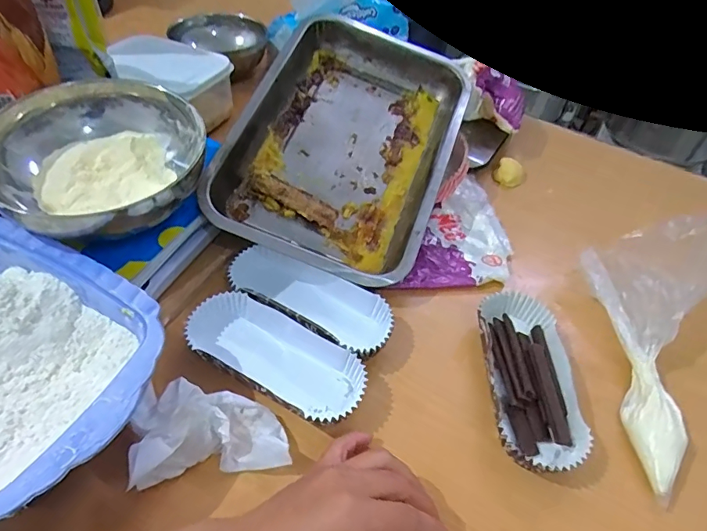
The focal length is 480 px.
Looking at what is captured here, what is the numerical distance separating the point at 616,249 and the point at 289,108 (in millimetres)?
361

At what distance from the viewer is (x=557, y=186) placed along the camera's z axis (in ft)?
1.87

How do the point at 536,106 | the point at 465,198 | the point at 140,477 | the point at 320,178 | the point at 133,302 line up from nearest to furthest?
the point at 140,477
the point at 133,302
the point at 320,178
the point at 465,198
the point at 536,106

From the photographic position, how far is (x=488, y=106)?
0.58 metres

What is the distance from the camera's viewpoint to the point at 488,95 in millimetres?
577

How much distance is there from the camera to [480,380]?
1.297 feet

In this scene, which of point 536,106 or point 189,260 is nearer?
point 189,260

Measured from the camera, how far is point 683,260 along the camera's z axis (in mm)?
415

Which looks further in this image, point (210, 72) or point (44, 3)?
point (210, 72)

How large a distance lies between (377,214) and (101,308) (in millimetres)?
261

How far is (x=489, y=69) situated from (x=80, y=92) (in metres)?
0.45

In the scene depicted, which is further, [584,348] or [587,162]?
[587,162]

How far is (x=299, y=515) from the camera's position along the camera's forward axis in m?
0.25

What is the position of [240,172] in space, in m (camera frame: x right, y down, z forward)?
(-0.110, -0.090, 0.465)

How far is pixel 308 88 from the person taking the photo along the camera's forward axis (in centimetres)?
53.6

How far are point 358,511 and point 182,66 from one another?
0.57 meters

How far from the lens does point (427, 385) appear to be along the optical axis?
0.39 meters

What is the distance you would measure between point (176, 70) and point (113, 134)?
0.646ft

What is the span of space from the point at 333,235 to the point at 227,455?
0.715 feet

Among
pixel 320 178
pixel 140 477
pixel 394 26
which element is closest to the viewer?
pixel 140 477

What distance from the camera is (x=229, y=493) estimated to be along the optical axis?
31.7cm

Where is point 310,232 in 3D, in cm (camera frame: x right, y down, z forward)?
(-4.2, -3.1, 46.0)

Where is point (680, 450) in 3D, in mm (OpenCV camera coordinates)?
(234, 132, 340)
